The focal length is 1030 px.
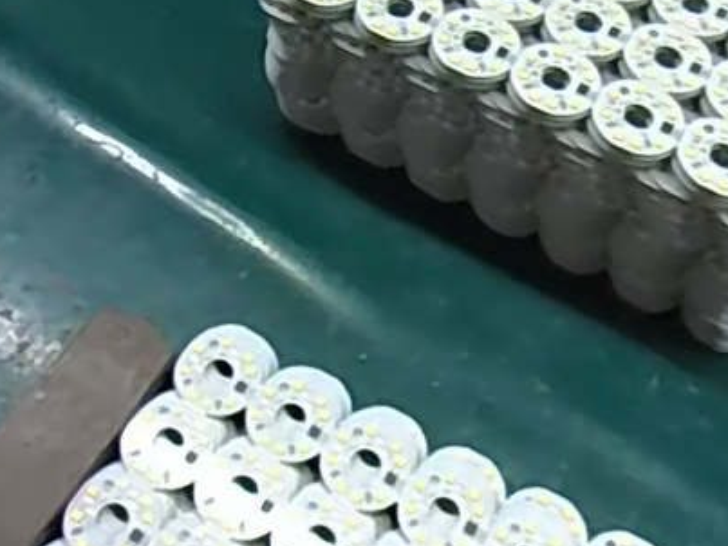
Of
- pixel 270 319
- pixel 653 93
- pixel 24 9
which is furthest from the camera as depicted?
pixel 24 9

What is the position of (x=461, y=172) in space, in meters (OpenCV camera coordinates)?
(0.038, -0.040, 0.408)

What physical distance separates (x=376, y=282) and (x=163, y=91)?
0.467ft

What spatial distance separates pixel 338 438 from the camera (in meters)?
0.370

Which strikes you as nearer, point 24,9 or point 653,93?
point 653,93

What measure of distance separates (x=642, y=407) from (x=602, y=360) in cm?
2.2

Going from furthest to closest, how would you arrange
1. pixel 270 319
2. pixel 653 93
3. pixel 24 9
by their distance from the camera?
1. pixel 24 9
2. pixel 270 319
3. pixel 653 93

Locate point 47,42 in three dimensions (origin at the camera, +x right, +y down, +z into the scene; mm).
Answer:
(-145, -105, 459)

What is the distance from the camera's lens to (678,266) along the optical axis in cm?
38.8

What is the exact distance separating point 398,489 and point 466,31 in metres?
0.162

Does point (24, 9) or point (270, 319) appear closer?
point (270, 319)

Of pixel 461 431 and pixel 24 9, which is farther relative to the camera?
pixel 24 9

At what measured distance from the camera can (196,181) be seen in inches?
16.83

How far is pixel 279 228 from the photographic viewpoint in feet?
1.379

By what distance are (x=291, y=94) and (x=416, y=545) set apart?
181 millimetres

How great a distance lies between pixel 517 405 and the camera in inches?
15.53

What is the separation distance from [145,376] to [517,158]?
0.156 meters

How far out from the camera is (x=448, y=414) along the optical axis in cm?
39.0

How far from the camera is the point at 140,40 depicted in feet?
1.590

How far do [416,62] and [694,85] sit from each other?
98mm

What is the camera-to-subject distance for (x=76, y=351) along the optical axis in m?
0.372

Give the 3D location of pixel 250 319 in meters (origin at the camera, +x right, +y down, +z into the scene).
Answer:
(-0.043, 0.017, 0.394)

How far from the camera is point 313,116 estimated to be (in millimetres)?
427
